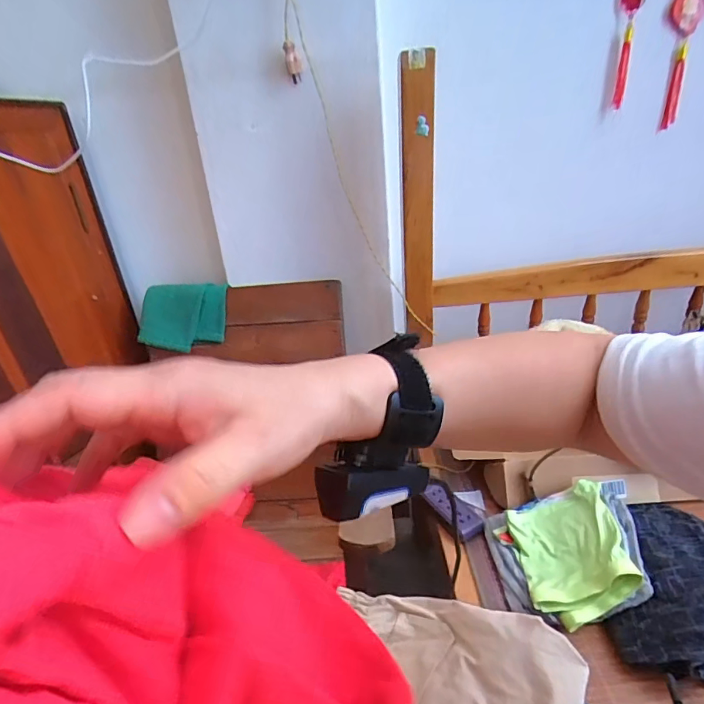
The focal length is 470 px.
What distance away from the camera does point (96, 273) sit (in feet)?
3.13

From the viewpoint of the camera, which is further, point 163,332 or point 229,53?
point 163,332

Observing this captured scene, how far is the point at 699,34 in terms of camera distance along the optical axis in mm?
899

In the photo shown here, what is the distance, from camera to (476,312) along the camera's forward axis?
0.95 m

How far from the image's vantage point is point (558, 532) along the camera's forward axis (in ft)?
2.27

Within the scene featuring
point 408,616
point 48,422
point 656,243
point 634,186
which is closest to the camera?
point 48,422

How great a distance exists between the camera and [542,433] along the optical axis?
30.3 cm

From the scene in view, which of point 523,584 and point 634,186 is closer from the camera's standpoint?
point 523,584

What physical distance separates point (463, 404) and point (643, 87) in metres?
1.03

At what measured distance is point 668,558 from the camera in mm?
618

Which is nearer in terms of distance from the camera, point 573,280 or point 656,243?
point 573,280

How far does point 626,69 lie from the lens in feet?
3.06

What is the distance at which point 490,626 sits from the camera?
0.43 m

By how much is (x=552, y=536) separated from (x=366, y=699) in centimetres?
53.0

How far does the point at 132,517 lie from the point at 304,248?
2.819ft

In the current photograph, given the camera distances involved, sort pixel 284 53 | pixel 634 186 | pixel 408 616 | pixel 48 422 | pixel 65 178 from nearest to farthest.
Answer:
pixel 48 422
pixel 408 616
pixel 284 53
pixel 65 178
pixel 634 186

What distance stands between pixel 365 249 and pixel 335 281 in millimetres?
105

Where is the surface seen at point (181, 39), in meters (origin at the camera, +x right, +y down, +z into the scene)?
(-0.297, -0.545, 0.810)

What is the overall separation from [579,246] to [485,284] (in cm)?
47.7

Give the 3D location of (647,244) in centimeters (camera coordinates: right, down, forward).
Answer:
(75.5, -27.3, 118.6)

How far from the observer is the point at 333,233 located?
0.91 metres

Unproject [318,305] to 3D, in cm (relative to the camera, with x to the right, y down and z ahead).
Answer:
(-7.0, -9.7, 96.9)

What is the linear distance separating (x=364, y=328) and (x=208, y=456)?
3.239 ft
